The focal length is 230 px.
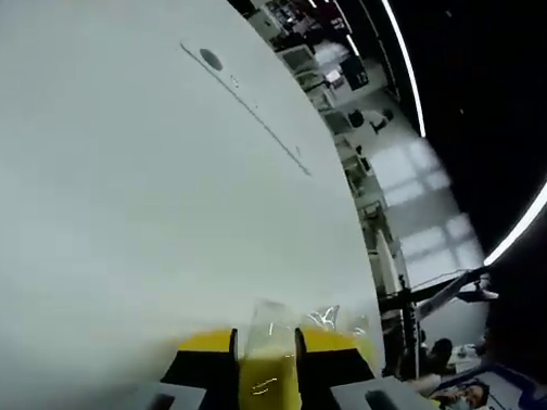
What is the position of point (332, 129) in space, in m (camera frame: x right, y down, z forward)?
(0.755, -0.971, 2.771)

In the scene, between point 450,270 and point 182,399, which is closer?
point 182,399

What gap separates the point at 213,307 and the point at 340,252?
1.060 ft

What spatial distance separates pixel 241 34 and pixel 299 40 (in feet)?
7.342

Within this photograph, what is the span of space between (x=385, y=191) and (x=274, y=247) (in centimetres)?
501.8

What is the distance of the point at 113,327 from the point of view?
0.069 metres

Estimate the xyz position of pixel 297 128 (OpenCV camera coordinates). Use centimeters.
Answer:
(5.2, -16.4, 47.2)

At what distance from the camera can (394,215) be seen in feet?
14.130

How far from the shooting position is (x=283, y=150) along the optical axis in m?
0.338

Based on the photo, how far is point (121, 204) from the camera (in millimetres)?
97

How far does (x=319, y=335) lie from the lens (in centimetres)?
9.7

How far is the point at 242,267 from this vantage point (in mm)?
160

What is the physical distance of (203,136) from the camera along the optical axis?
17.8 centimetres

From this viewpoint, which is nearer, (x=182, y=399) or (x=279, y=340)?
(x=182, y=399)

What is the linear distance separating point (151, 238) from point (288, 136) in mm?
320

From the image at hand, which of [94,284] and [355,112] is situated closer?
[94,284]

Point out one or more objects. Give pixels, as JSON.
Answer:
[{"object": "yellow silicone block", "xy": [269, 401]}, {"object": "round cable port", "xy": [210, 58]}]

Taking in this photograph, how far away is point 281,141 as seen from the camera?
341 millimetres
